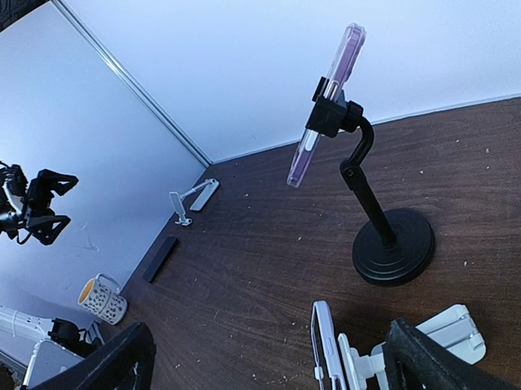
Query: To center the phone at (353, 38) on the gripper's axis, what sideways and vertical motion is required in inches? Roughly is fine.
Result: 2 inches to the right, 5 inches up.
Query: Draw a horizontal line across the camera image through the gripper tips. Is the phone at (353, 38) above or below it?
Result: Above.
